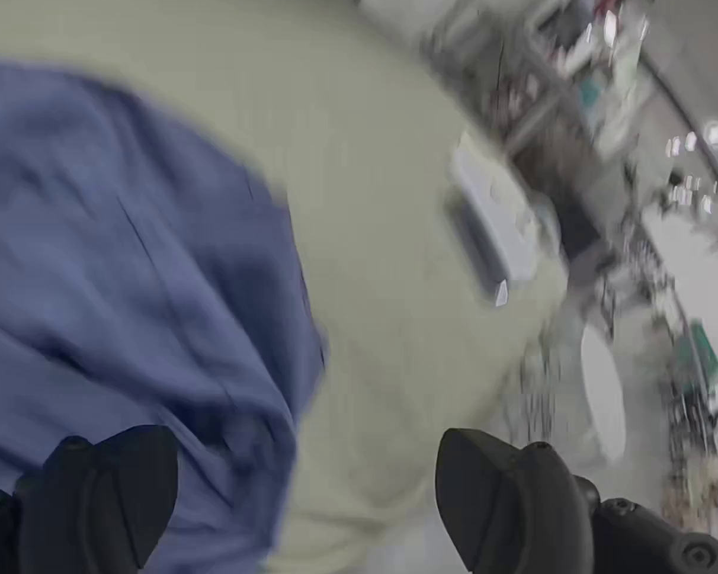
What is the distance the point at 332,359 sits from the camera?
25.0 cm

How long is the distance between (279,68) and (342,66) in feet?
0.511

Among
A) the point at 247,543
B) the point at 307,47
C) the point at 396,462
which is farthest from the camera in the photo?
the point at 307,47

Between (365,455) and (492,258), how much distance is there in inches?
14.00

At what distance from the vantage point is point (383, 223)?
0.352 metres

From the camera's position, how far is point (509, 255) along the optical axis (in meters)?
0.505

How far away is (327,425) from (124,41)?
1.361 feet

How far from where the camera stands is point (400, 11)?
165.9 cm

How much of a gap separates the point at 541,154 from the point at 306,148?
8.837 feet

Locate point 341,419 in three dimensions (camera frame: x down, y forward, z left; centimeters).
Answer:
(9.7, 23.5, 1.1)

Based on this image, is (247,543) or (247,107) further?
(247,107)

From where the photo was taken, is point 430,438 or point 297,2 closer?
point 430,438

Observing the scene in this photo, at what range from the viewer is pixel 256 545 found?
0.428 feet

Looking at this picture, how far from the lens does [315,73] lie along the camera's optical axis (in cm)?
40.4

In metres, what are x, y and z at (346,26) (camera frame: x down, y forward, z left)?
(-0.569, 0.593, 0.007)

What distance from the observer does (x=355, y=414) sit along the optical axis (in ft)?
0.800

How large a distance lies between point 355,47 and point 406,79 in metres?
0.136

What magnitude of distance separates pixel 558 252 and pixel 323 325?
0.724 meters

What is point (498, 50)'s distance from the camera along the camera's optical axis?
1669mm

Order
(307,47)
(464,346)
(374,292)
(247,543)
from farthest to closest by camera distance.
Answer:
1. (307,47)
2. (464,346)
3. (374,292)
4. (247,543)

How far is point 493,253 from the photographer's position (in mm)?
490

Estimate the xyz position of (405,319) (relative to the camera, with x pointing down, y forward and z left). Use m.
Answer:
(0.031, 0.316, -0.044)

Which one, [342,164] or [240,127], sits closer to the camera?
[240,127]
